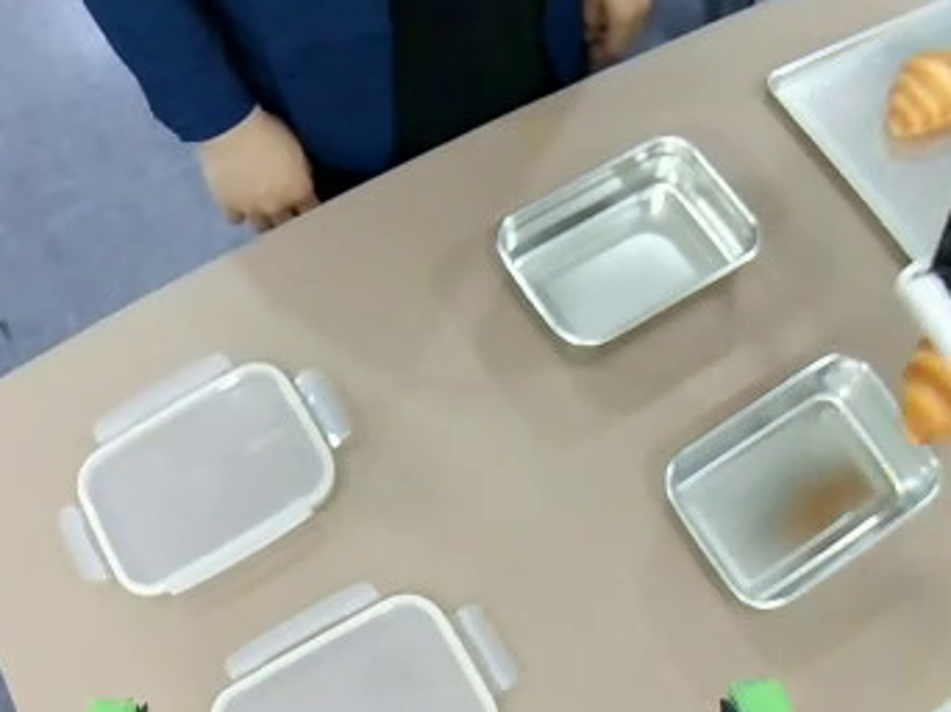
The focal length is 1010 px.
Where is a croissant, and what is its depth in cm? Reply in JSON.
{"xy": [935, 90], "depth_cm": 78.7}
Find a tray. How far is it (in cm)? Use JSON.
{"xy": [640, 235], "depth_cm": 80.5}
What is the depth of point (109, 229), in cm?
189.5
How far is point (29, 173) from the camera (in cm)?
195.6
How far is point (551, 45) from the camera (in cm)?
87.3
